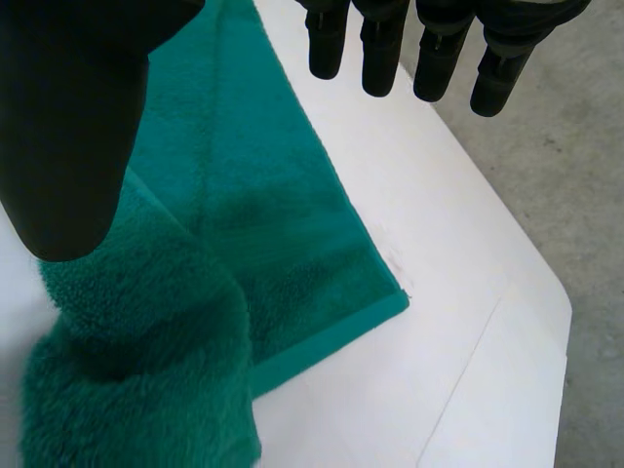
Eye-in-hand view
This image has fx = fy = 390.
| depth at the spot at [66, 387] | 6.2 inches |
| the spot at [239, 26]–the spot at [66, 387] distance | 13.5 inches |
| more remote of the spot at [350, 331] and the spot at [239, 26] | the spot at [239, 26] |
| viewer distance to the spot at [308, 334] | 9.8 inches |
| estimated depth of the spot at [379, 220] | 14.6 inches |
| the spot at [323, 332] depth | 10.1 inches |
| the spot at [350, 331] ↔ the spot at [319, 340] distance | 1.3 inches |
